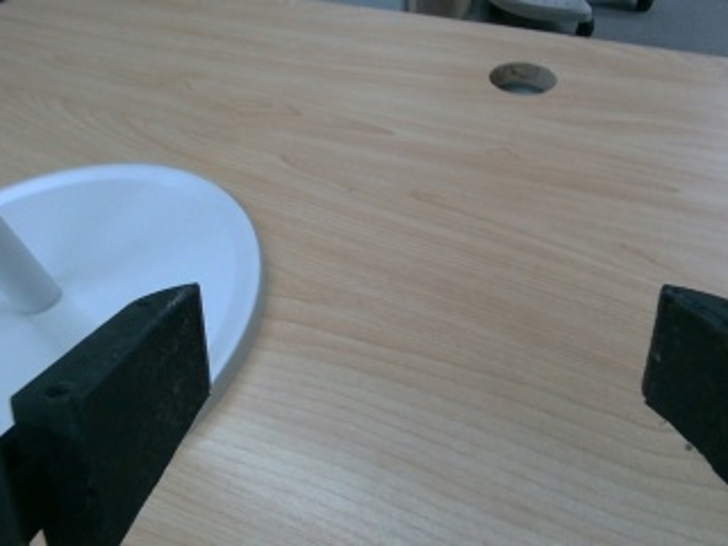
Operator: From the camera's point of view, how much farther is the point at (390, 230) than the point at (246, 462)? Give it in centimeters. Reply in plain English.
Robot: The depth offset of the point at (390, 230) relative to the point at (246, 462) is 7.8 cm.
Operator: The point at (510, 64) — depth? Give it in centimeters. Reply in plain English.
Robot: Looking through the camera, the point at (510, 64) is about 38.2 cm away.
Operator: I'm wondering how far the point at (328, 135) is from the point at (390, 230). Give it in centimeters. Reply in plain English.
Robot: As the crow flies, the point at (390, 230) to the point at (328, 135) is 10.2 cm.
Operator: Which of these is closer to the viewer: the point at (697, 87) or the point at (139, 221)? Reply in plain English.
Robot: Comparing how far the point at (697, 87) and the point at (139, 221) are from the camera, the nearer is the point at (139, 221).
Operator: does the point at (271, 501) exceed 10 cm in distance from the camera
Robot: yep
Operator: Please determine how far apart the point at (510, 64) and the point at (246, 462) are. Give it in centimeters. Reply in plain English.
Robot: Going straight from the point at (510, 64) to the point at (246, 462) covers 34.3 cm.
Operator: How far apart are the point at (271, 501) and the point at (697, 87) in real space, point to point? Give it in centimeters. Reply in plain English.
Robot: The vector from the point at (271, 501) to the point at (697, 87) has a length of 38.5 cm.
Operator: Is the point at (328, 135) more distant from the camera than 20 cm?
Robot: yep
